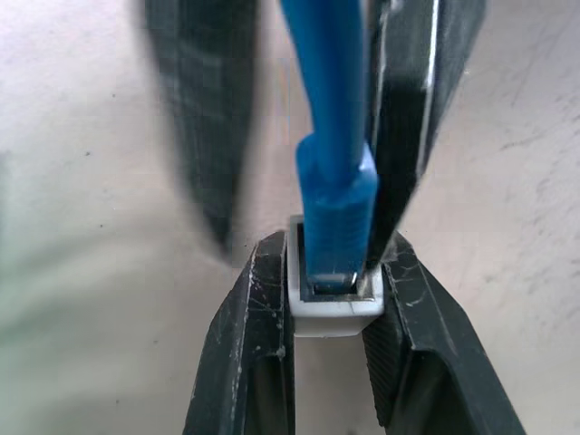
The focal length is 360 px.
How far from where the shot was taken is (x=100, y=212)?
4.46 inches

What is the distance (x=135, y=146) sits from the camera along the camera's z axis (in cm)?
12.2

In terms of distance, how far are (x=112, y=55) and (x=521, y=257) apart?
15.9 cm

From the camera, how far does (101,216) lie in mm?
113

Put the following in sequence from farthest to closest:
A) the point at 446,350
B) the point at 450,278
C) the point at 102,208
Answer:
1. the point at 102,208
2. the point at 450,278
3. the point at 446,350

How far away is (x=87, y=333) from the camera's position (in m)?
0.096

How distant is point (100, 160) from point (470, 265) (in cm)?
11.9

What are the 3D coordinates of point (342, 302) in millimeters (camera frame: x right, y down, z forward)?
(10, 16, 70)

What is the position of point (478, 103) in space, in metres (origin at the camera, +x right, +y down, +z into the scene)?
(0.058, -0.035, 0.110)

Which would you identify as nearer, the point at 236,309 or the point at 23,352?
the point at 236,309

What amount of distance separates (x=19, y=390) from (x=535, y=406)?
124mm

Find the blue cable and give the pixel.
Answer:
(336,135)

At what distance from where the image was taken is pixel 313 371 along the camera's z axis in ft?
0.255

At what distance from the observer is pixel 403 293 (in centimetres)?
6.9

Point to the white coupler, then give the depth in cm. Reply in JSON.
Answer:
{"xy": [334, 309], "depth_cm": 6.9}

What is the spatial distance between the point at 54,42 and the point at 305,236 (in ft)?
0.518

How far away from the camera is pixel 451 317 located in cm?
6.5

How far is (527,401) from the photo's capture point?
0.077 m

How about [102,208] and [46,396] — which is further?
[102,208]
